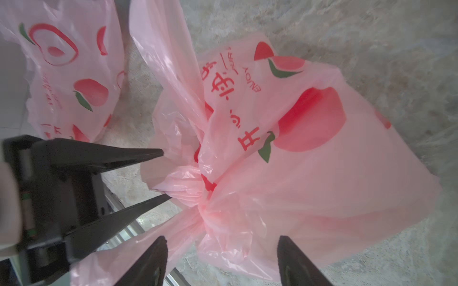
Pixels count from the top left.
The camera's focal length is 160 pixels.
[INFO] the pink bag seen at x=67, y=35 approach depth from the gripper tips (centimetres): 29.2
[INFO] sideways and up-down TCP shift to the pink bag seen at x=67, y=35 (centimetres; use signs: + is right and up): -29.1, 13.5
